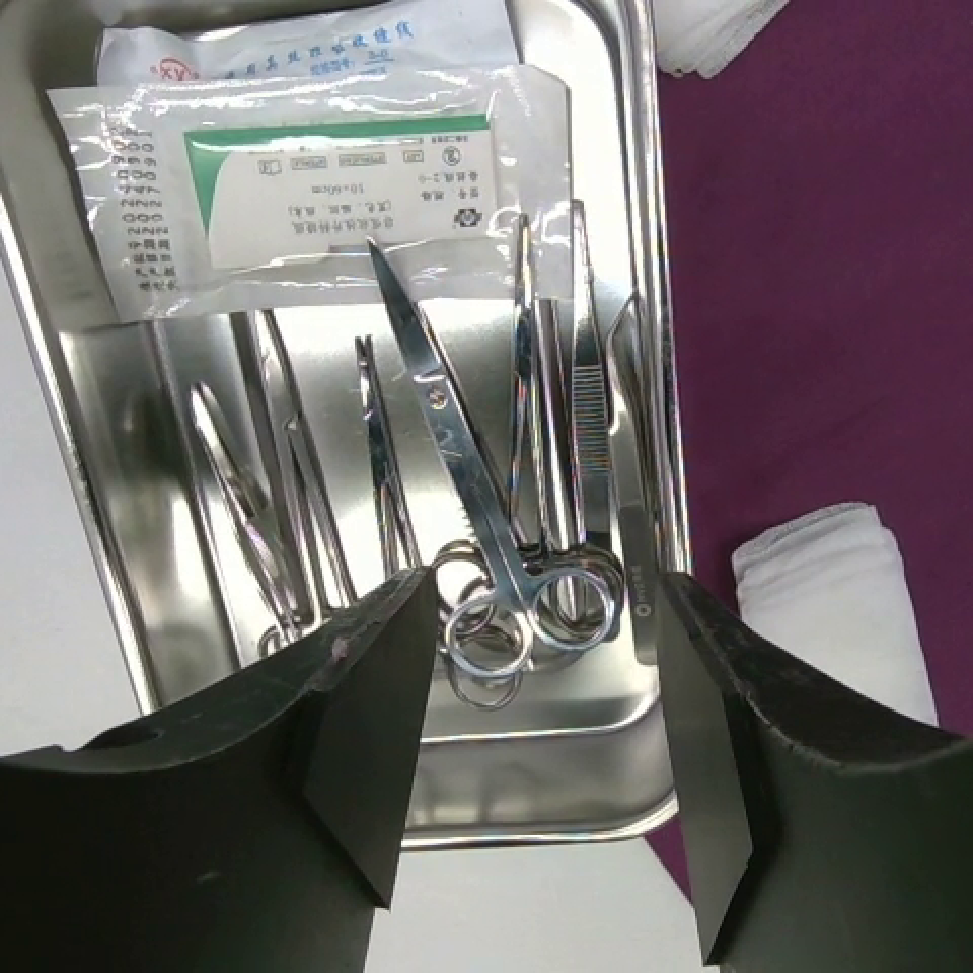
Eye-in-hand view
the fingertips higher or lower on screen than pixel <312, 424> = Lower
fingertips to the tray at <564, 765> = 13.0 centimeters
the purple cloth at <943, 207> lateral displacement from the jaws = Right by 10.8 centimeters
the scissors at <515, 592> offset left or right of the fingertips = Left by 1.2 centimeters
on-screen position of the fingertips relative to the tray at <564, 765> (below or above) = Above
